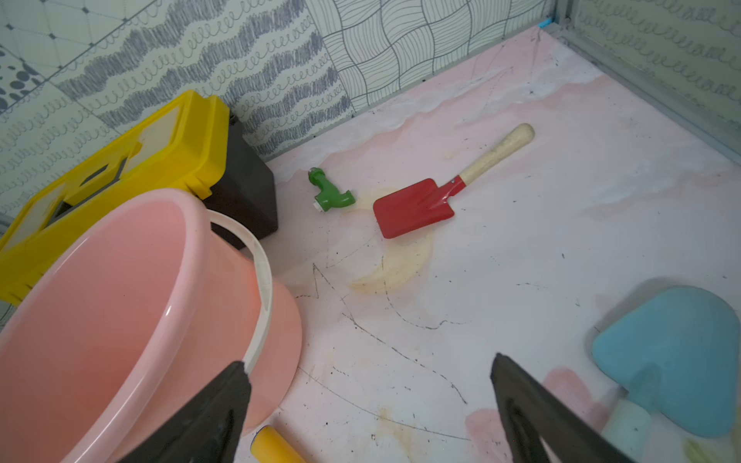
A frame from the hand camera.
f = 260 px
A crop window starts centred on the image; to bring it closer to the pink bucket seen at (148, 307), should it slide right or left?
left

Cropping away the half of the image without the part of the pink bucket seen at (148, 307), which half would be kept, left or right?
left

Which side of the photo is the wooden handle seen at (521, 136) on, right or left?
right

